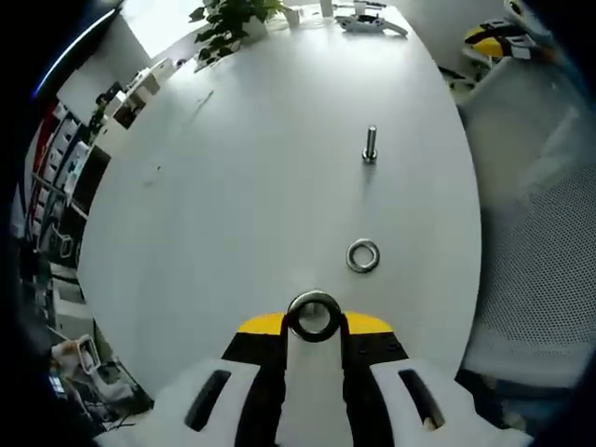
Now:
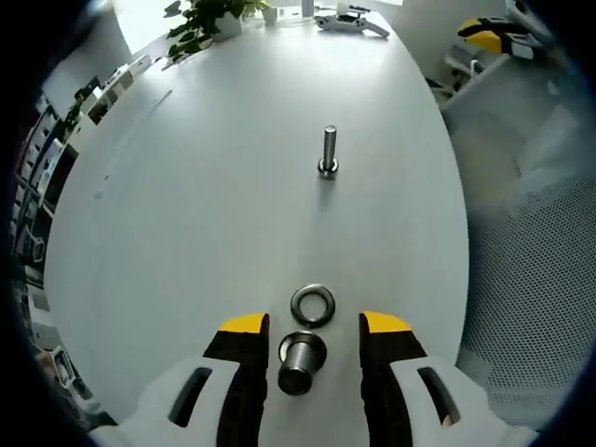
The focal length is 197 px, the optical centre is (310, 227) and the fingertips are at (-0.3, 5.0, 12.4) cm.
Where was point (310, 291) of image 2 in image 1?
[361, 244]
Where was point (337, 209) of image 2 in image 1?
[377, 192]
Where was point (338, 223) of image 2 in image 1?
[378, 204]
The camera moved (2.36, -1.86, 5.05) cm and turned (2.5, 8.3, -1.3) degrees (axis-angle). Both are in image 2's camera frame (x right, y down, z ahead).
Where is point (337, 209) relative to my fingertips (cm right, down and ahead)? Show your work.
In image 1: (377, 192)
Lens distortion: too large to triangulate
Depth ≈ 17.8 cm
Right of the camera = (x - centre x) × depth / focal length = (337 - 310) × 17.8 / 197 = 2.4 cm
Down from the camera = (y - centre y) × depth / focal length = (209 - 227) × 17.8 / 197 = -1.6 cm
From the fingertips = (right, down, depth) - fingertips = (2.4, -1.6, 17.8) - (-0.3, 5.0, 12.4) = (2.7, -6.6, 5.4) cm
Between the fingers? no
